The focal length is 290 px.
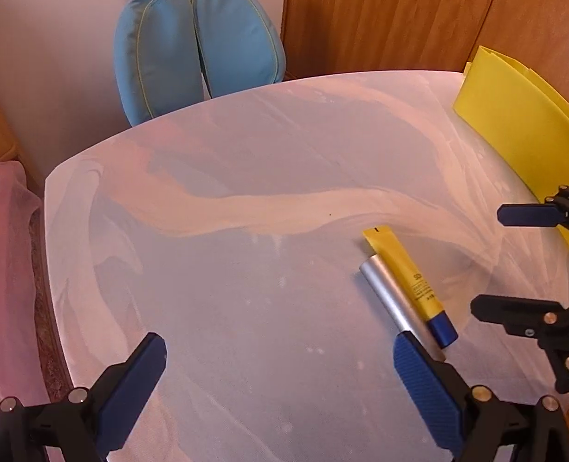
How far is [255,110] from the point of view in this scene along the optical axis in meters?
0.282

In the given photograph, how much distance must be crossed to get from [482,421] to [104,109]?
3.719 ft

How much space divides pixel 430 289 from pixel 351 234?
0.070 metres

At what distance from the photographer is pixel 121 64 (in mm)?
446

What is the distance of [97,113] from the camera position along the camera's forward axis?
2.594 feet

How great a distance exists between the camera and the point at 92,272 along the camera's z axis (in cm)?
16.8

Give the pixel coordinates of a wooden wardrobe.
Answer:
[397, 9]

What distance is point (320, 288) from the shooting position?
0.180 m

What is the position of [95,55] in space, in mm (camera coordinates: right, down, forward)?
(-590, -581, 629)

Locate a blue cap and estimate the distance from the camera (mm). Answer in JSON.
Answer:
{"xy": [442, 330], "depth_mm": 153}

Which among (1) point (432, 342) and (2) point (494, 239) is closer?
(1) point (432, 342)

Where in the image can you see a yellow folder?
(532, 138)

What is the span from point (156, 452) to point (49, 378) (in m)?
0.541

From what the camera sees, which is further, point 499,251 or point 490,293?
point 499,251

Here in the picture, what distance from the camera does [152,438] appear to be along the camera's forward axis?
11.6 cm

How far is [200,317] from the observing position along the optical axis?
16.2 cm

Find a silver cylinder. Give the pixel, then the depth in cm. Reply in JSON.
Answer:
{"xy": [397, 303], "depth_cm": 16.5}

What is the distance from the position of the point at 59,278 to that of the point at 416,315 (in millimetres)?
253

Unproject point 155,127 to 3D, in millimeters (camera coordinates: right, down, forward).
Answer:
(-130, -108, 257)

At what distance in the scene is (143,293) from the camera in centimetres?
16.6

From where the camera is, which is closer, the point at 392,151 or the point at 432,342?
the point at 432,342

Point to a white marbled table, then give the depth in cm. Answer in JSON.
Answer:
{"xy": [258, 254], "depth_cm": 18.9}
